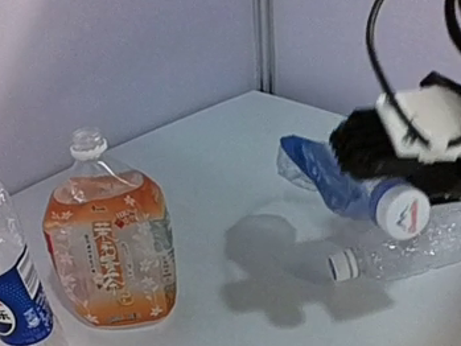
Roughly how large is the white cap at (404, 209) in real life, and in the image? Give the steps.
Physical size ≈ 3.2 cm
Edge pixels: (384, 229), (422, 192)
Size in the image = sqrt((422 - 384)^2 + (229 - 192)^2) = 53 px
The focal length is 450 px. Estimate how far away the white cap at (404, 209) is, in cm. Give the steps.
Depth = focal length * physical size / size in the image = 450 * 3.2 / 53 = 27.2 cm
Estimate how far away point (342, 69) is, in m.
0.857
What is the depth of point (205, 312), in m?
0.441
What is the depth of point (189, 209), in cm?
59.3
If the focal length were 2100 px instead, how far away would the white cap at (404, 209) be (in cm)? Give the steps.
Depth = focal length * physical size / size in the image = 2100 * 3.2 / 53 = 126.8 cm
